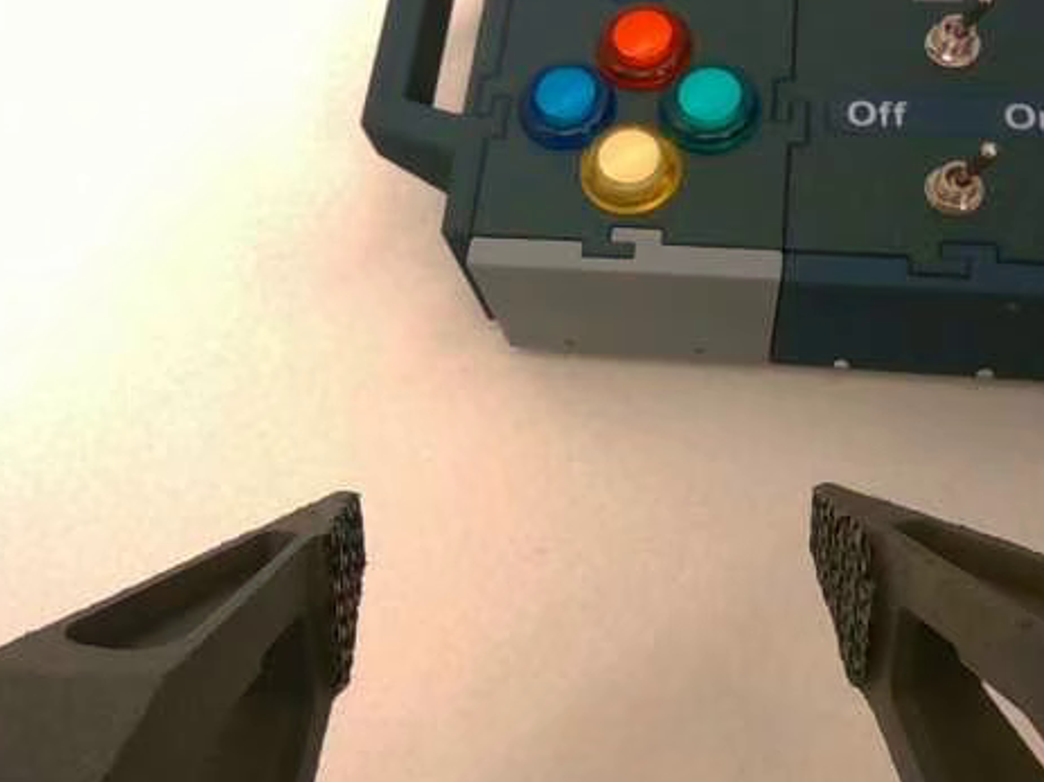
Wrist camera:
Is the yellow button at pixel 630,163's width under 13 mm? Nope.
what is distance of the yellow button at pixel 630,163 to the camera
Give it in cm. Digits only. 31.1
